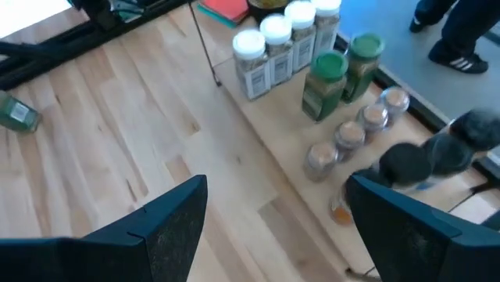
**Question:** In the horizontal range covered by the spice jar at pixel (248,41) and the green lid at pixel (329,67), is the green lid at the right or left end?
**Answer:** right

**Question:** Pushing the green lid rightward: does that bring it nearer the image centre?
**Answer:** no

